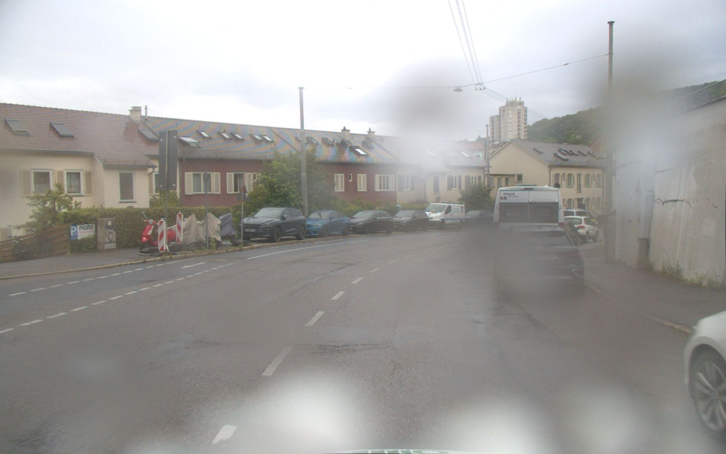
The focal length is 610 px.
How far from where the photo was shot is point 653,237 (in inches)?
686

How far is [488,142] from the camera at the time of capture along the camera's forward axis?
60281 millimetres

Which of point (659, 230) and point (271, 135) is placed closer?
point (659, 230)

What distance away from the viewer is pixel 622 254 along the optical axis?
21.4 meters

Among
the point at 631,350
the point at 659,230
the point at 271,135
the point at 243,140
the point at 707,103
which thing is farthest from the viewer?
the point at 271,135

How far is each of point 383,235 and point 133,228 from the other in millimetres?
18513

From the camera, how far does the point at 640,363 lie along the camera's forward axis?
22.4 ft

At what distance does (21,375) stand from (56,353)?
98 centimetres

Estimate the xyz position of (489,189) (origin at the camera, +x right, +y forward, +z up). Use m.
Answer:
(11.64, 59.16, 3.11)

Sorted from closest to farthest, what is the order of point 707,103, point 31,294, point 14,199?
point 31,294, point 707,103, point 14,199

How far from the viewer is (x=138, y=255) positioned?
21449mm

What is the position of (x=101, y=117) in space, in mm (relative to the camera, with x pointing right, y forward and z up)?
(-18033, 41198, 6778)

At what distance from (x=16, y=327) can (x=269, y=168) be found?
31.9 metres

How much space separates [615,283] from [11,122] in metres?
34.4

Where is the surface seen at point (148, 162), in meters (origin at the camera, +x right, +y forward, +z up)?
(-13.70, 37.93, 3.59)

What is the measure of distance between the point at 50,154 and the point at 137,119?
9452 millimetres

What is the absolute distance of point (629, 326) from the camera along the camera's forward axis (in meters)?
9.17

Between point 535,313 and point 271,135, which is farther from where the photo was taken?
point 271,135

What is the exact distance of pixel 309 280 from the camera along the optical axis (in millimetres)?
15491

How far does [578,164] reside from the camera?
7342 centimetres

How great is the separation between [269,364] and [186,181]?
36.9 meters

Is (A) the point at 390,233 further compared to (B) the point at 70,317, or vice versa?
(A) the point at 390,233

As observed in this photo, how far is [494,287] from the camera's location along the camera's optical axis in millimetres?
14915
